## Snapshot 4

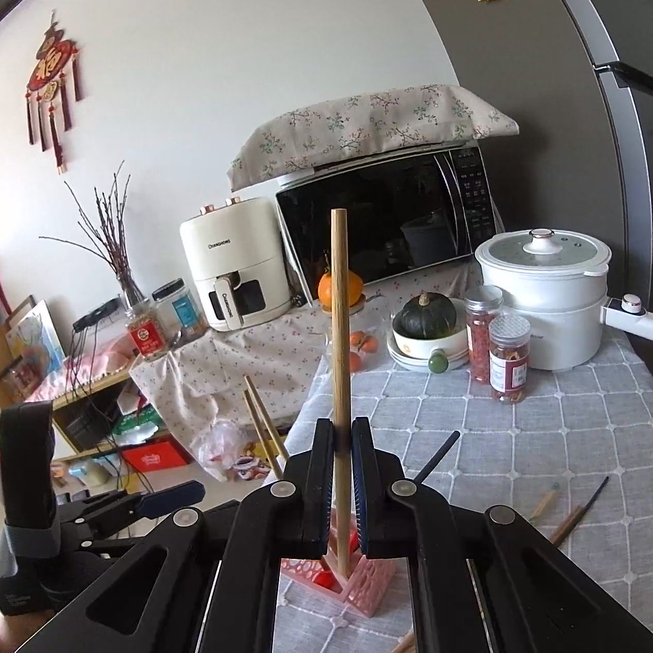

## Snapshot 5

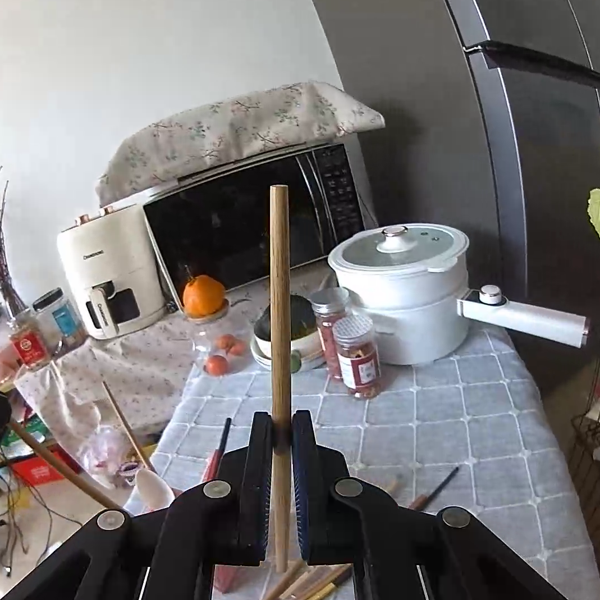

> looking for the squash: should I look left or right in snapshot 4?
right
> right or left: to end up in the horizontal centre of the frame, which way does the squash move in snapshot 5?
right
